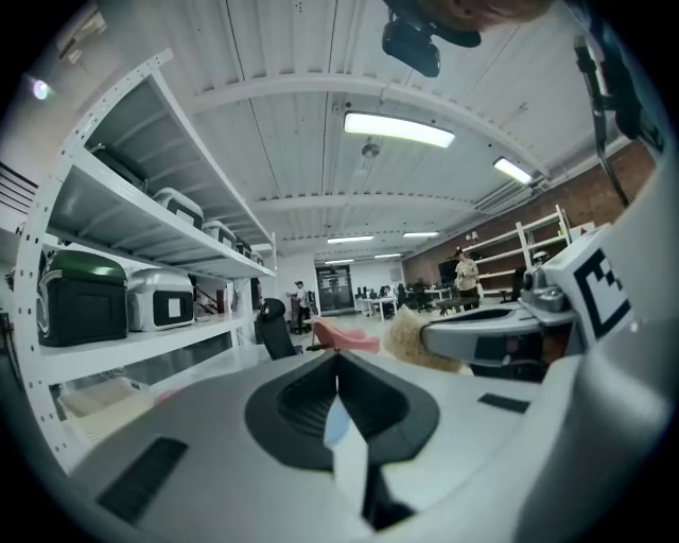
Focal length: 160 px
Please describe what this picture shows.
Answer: A fisheye view from a gripper looks across a large workshop or office space, with white metal shelves holding storage cases on the left, desks and people in the background, and ceiling lights overhead.
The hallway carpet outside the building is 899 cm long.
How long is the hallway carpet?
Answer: The hallway carpet is 899 cm long.
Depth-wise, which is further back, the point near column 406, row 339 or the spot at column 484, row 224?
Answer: the spot at column 484, row 224
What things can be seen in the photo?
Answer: Shelves, storage cases, ceiling lights, chairs, people, a black-and-white marker, gripper parts
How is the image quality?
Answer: The picture has strong fisheye distortion with dark corners, and the distant parts look soft.
